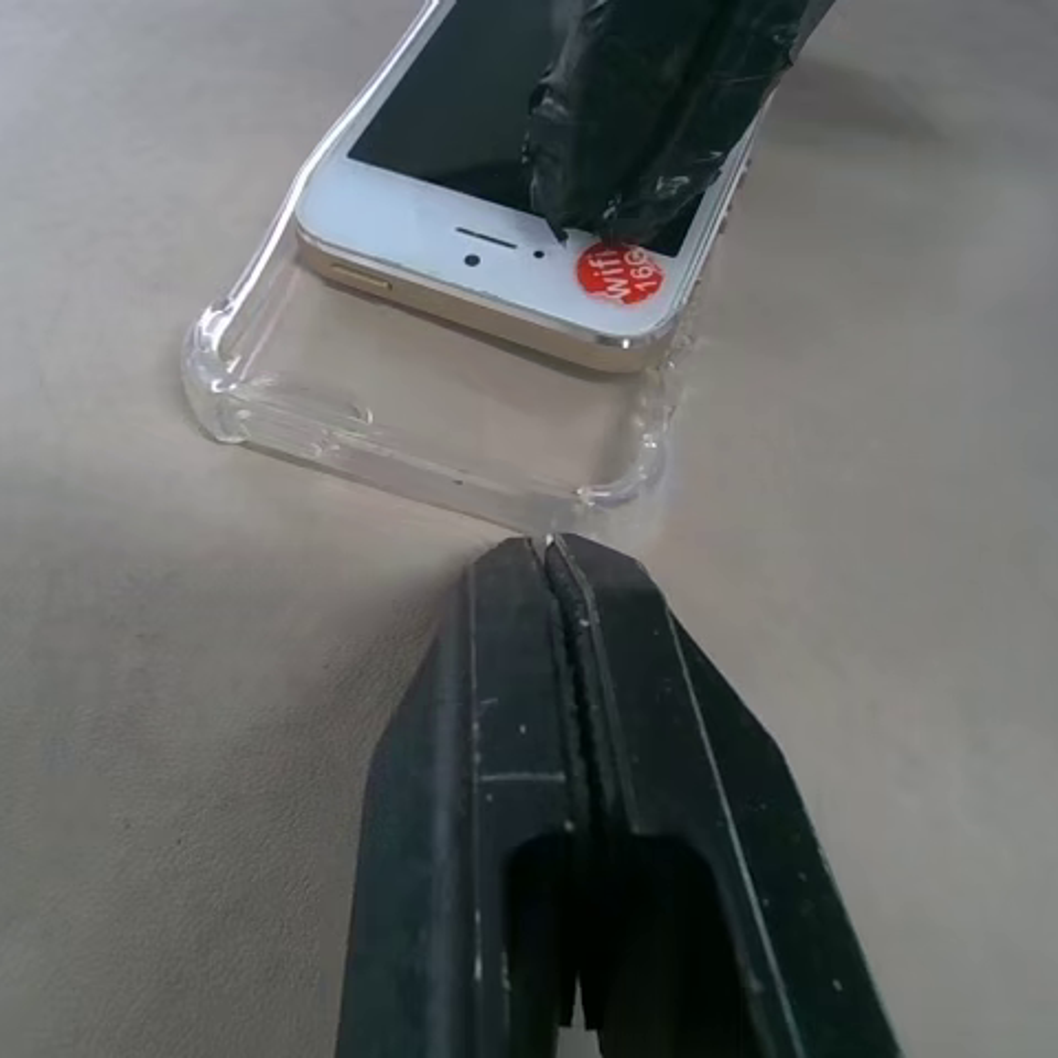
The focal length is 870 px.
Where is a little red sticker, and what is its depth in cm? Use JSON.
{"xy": [618, 274], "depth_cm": 10.9}
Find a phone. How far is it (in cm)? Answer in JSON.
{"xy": [415, 219], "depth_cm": 11.4}
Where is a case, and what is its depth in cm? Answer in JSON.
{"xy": [314, 373], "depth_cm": 10.9}
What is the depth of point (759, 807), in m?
0.060
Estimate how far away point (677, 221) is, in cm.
11.4
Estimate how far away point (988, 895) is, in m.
0.087
